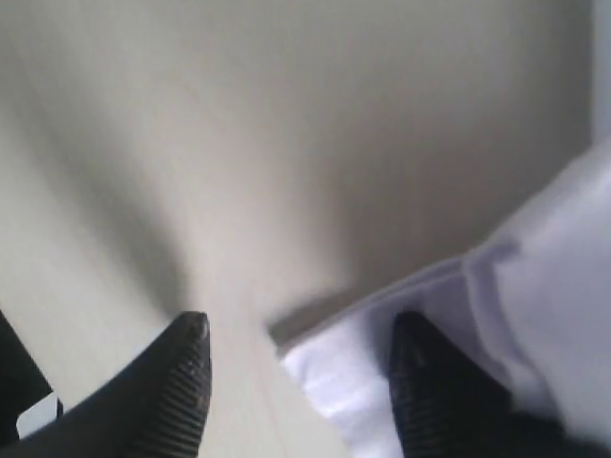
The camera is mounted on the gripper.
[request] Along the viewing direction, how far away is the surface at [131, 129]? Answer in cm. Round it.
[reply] 12 centimetres
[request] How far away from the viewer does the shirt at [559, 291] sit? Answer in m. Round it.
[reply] 0.11 metres
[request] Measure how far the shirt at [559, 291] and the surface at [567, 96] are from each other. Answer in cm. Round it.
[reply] 4 centimetres
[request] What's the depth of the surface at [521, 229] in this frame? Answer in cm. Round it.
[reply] 11 centimetres
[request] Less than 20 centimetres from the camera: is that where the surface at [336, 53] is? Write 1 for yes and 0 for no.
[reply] 1
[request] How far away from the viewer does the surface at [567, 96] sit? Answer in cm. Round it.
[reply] 10 centimetres
